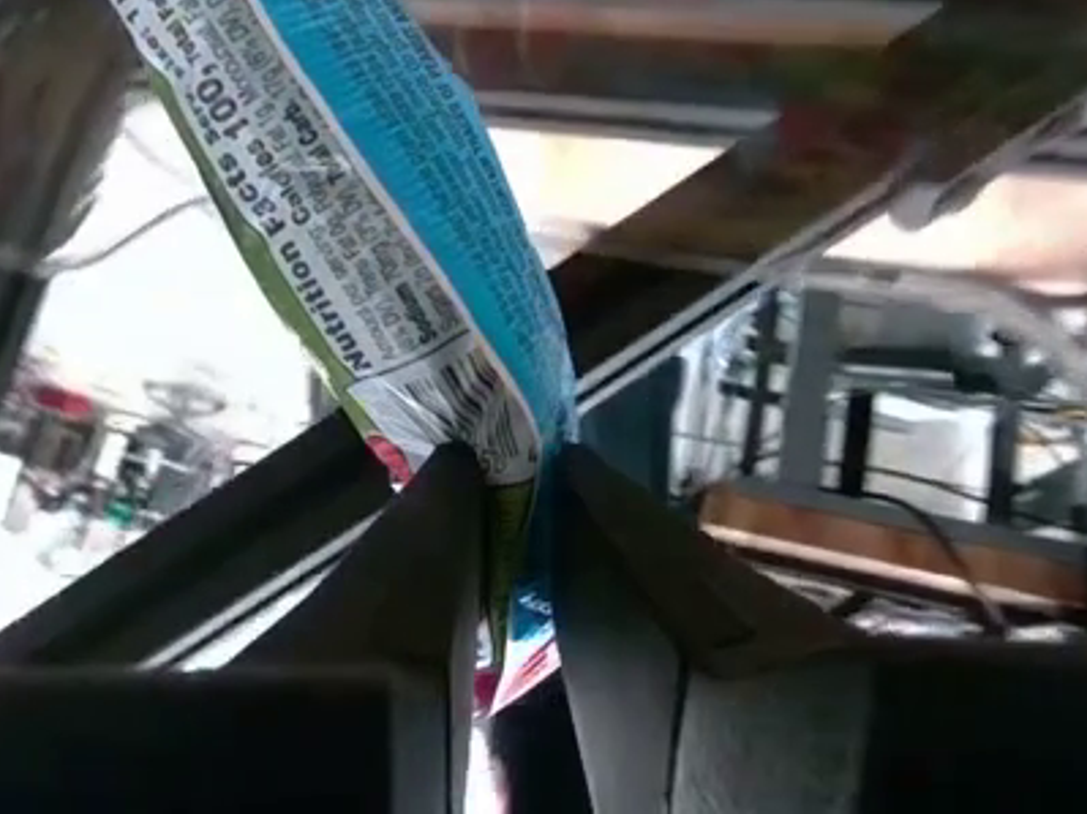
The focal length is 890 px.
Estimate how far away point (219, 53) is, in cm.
9.9
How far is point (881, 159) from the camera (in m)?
0.16
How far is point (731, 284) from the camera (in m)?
0.16
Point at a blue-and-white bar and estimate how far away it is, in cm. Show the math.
Pixel: (331, 137)
Edge pixels: (213, 197), (447, 69)
Span in the image = √((447 − 213)² + (197 − 69)²) = 267 px
Physical span ≈ 3.1 cm
Distance = focal length × physical span ÷ span in the image = 890 × 3.1 ÷ 267 = 10.3 cm
